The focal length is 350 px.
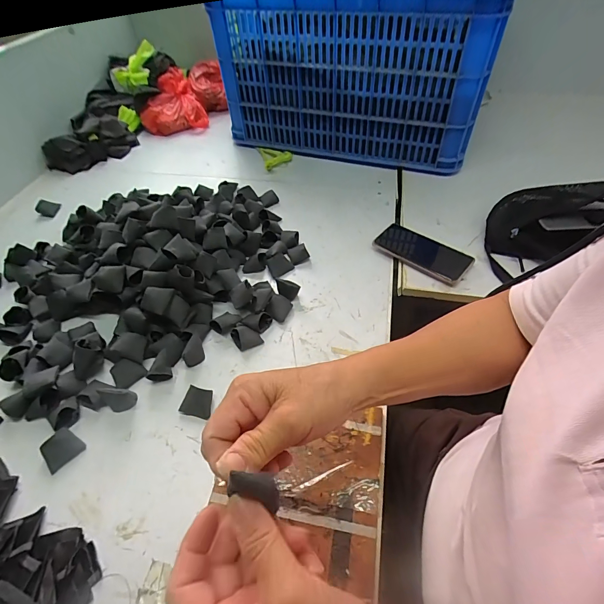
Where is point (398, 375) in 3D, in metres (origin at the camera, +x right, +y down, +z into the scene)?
(0.074, 0.056, 0.271)

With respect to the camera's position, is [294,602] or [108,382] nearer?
[294,602]

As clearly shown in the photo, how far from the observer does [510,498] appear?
0.235 metres

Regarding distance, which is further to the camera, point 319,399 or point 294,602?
point 319,399

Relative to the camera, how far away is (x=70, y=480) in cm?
41.3

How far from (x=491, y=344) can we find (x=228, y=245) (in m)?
0.443

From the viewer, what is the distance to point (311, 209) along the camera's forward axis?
2.430 ft

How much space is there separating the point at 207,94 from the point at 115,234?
0.668 meters

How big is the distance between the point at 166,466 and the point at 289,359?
20.4 centimetres

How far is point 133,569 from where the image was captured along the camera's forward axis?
356 mm

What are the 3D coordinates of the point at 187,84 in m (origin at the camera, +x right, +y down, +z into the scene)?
(-0.326, -0.619, 1.008)

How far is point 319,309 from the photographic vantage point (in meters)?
0.570

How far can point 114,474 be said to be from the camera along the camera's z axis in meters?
0.415

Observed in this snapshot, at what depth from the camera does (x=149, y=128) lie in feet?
3.221

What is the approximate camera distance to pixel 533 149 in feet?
2.595

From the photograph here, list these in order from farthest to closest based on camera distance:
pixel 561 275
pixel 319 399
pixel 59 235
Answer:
pixel 59 235
pixel 561 275
pixel 319 399

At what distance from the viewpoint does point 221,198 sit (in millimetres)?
742

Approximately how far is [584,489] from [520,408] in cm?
6.6

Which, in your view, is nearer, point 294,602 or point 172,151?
point 294,602

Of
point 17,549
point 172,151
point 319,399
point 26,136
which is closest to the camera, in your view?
point 319,399

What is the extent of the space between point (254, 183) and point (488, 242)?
0.504 meters

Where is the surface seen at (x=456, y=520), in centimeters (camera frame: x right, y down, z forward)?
(13.7, 19.4, 31.3)

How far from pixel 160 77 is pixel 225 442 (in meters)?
1.130
